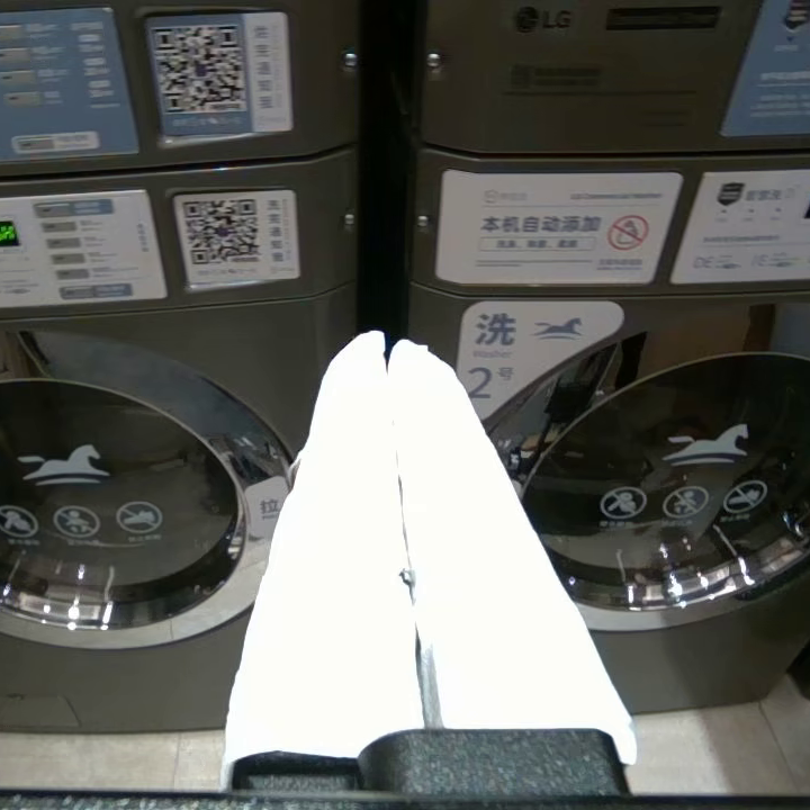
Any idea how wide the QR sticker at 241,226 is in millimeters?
Roughly 100 mm
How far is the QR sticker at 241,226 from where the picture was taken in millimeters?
Roughly 639 mm
